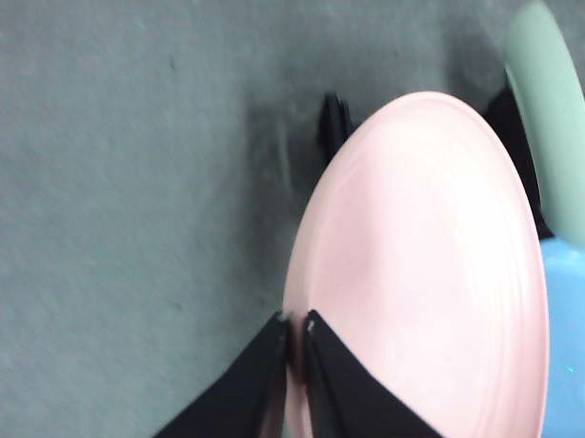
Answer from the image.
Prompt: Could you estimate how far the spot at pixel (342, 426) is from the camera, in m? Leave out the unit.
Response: 0.071

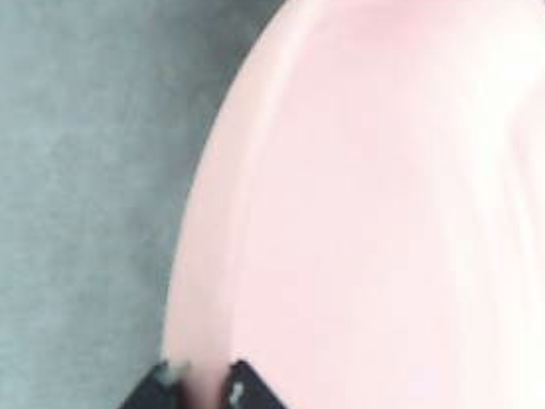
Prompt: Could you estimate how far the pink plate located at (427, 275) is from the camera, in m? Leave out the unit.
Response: 0.225

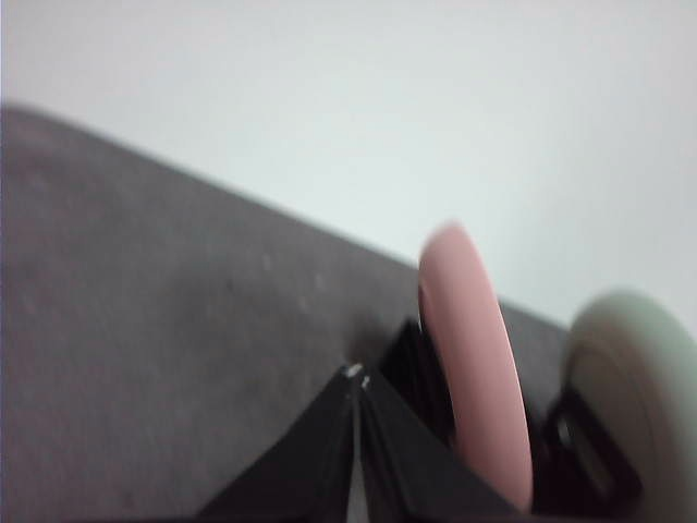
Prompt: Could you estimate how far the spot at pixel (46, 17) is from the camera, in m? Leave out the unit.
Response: 0.616

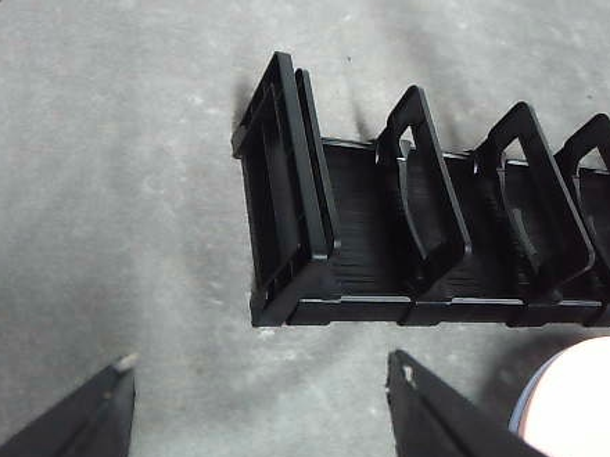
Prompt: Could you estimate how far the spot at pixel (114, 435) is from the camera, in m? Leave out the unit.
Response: 0.106

